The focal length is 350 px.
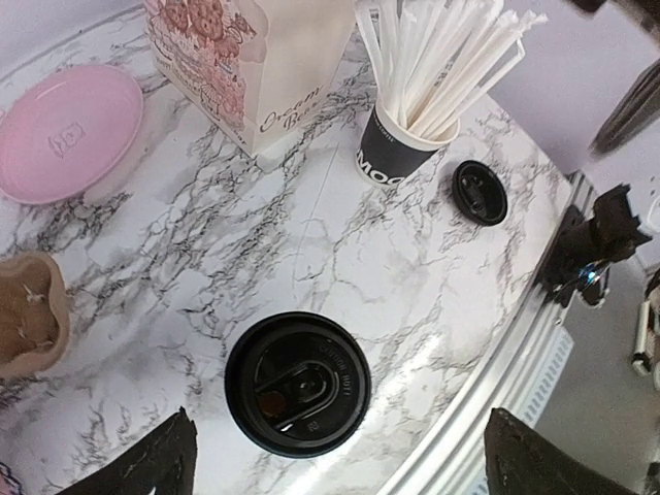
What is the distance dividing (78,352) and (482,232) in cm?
46.6

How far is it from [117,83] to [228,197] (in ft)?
0.711

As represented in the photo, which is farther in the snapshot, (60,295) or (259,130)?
(259,130)

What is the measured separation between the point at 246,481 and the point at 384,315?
206mm

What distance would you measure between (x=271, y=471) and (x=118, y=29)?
1.984 ft

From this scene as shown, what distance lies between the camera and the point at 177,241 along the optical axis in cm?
30.9

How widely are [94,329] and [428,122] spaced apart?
14.50 inches

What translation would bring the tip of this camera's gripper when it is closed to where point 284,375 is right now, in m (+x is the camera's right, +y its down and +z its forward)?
(-0.029, 0.013, 0.087)

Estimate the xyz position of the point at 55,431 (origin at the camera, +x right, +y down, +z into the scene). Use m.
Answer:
(-0.255, 0.160, 0.215)

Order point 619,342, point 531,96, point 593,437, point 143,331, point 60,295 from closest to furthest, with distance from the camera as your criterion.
point 60,295 → point 143,331 → point 593,437 → point 619,342 → point 531,96

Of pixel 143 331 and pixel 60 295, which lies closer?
pixel 60 295

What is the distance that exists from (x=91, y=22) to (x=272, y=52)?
0.425 metres

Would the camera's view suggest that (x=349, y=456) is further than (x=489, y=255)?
No

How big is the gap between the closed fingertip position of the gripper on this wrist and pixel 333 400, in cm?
9.6

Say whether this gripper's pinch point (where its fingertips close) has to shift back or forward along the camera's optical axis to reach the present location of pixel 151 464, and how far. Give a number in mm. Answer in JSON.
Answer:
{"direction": "back", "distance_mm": 26}

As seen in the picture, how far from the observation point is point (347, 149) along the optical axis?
400 millimetres

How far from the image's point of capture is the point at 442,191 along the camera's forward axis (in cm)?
41.9

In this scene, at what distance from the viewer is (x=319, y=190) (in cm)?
37.0

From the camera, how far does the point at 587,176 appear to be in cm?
55.8

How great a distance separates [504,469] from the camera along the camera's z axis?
7.8cm

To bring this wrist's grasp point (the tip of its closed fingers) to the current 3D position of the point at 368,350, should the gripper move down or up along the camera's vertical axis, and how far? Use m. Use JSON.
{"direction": "down", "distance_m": 0.039}

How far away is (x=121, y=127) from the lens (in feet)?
1.060

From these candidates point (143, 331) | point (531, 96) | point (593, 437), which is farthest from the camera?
point (531, 96)

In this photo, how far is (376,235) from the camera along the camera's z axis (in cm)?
37.0

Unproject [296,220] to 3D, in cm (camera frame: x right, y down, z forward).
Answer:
(-4.0, -3.5, 35.0)

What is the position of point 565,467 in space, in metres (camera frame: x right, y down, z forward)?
(0.051, 0.047, 0.055)

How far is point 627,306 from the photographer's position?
0.479 metres
